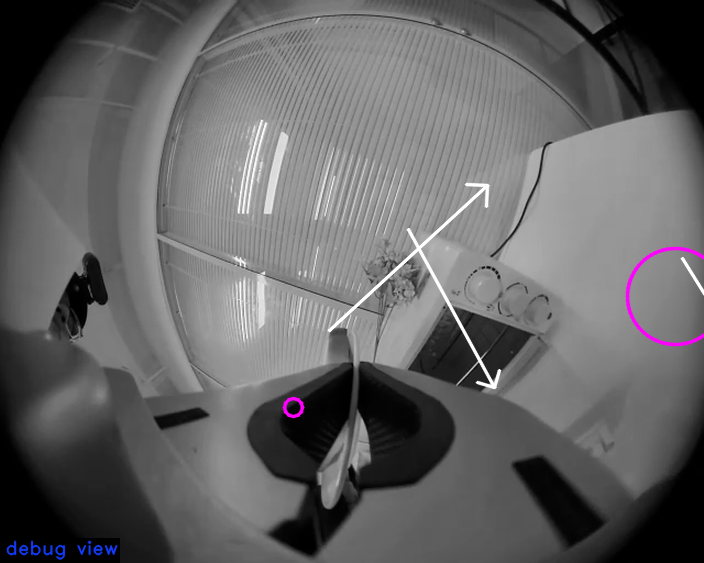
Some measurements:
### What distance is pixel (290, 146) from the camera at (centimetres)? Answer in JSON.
{"value_cm": 42}

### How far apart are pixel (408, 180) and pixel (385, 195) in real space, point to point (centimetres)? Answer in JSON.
{"value_cm": 8}

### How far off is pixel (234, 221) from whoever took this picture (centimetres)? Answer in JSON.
{"value_cm": 53}

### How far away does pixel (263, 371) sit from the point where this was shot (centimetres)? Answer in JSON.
{"value_cm": 80}

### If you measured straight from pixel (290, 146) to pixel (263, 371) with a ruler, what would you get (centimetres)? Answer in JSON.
{"value_cm": 105}

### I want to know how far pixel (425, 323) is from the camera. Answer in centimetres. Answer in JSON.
{"value_cm": 22}

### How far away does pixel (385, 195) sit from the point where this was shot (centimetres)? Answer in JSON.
{"value_cm": 43}

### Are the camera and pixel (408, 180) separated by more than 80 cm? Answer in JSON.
{"value": false}

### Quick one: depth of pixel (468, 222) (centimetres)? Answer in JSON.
{"value_cm": 41}

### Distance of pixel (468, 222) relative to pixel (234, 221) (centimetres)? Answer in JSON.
{"value_cm": 80}

